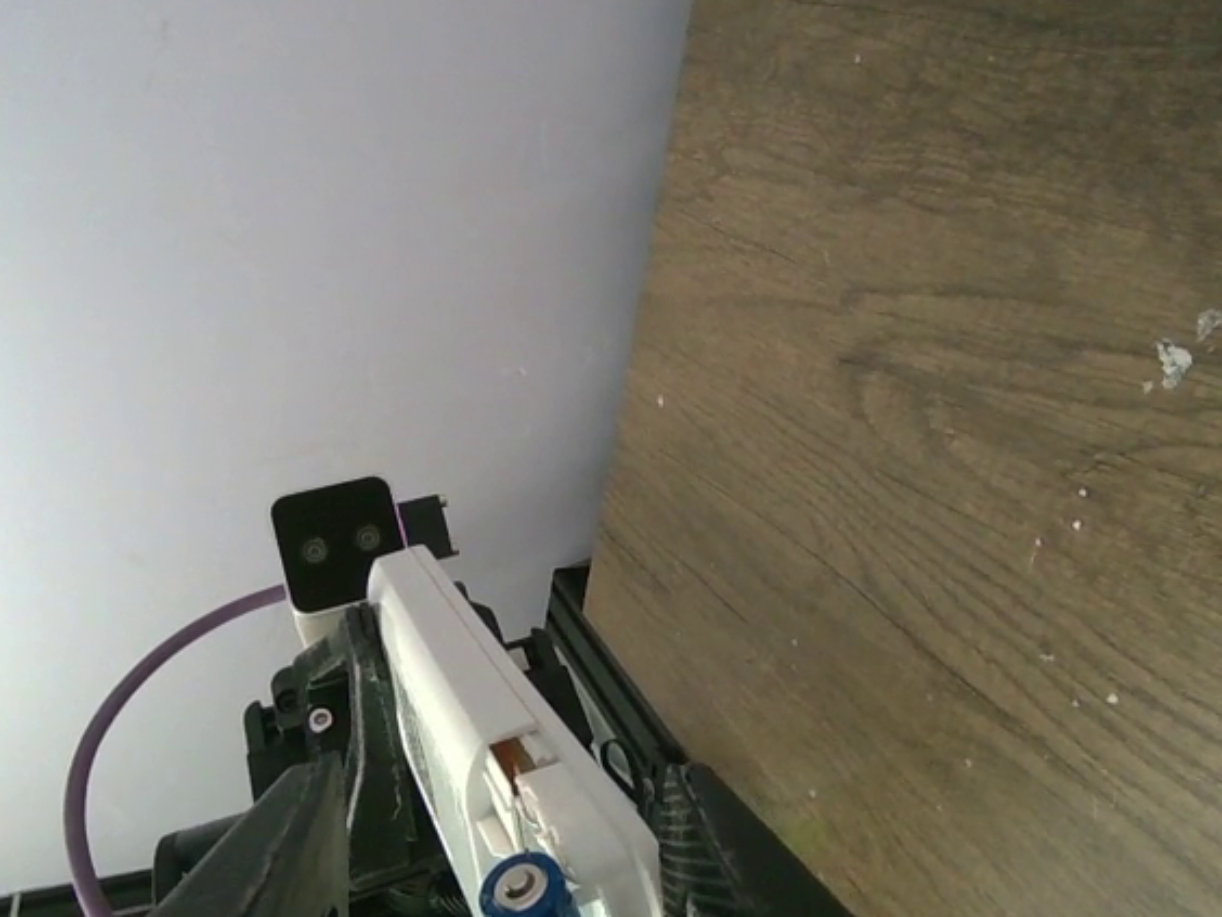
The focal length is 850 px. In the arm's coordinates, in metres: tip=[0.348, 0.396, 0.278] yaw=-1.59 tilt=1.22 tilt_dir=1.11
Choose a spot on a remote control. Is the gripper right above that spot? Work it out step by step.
Remote control: at (488, 746)
Going straight down, the gripper lands: right of the picture
Error right in the picture: about -0.032 m
Error up in the picture: about -0.003 m
Picture right, in the arm's axes = (cos(yaw), sin(yaw)) = (cos(-1.59), sin(-1.59)) = (-0.019, -1.000)
Picture up, in the arm's axes = (-sin(yaw), cos(yaw)) = (1.000, -0.019)
Move = error right * picture right + error up * picture up = -0.032 * (-0.019, -1.000) + (-0.003) * (1.000, -0.019) = (-0.002, 0.032) m
Target = tip + move = (0.348, 0.396) + (-0.002, 0.032) = (0.346, 0.428) m
Distance to move = sqrt((-0.002)^2 + 0.032^2) = 0.032 m
Lined up (within 0.02 m)? 0.032 >= 0.02, so no
